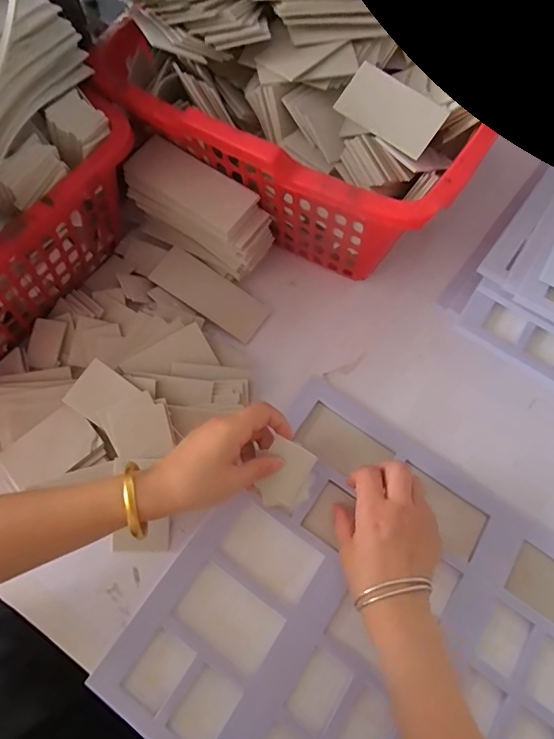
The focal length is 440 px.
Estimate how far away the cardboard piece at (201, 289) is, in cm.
51.9
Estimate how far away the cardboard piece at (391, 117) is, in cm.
42.5
